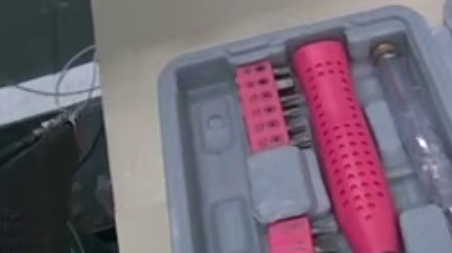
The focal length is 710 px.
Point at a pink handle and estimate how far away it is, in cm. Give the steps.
Pixel: (353, 172)
Edges: (321, 158), (373, 143)
Apparent span = √((373 − 321)² + (158 − 143)²) = 54 px
Actual span ≈ 2.2 cm
Depth = focal length × actual span / apparent span = 710 × 2.2 / 54 = 28.9 cm
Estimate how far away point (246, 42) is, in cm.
32.1
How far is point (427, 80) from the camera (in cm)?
30.0
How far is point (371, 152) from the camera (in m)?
0.281
